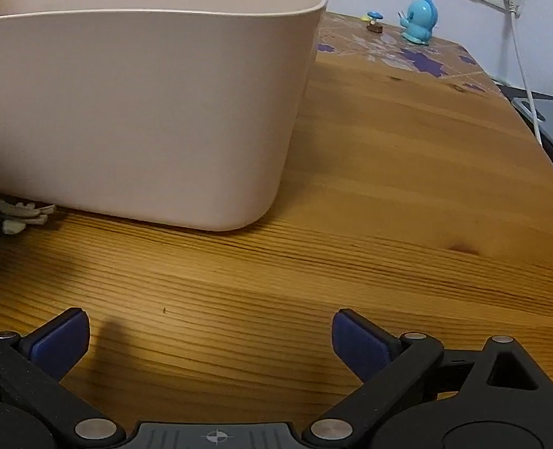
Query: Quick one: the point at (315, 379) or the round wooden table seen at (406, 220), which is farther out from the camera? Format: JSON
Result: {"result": "round wooden table seen at (406, 220)"}
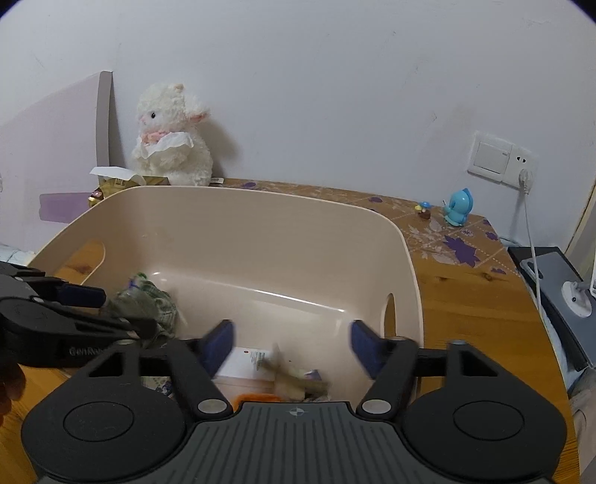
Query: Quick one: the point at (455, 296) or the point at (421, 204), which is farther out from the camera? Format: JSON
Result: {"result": "point at (421, 204)"}
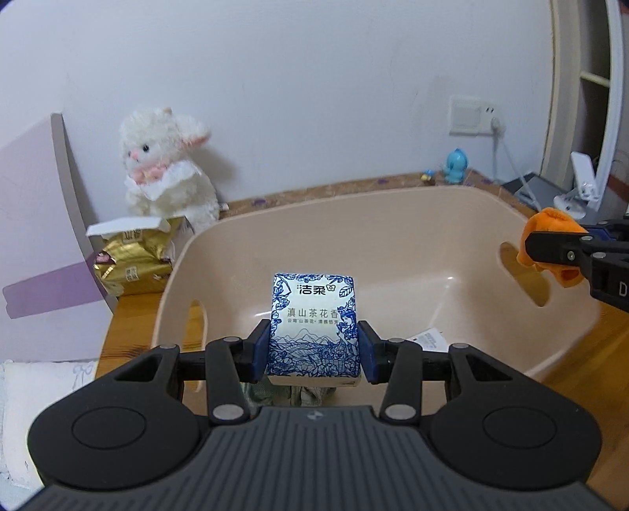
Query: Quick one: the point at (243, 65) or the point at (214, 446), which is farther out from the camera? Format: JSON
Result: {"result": "point at (243, 65)"}
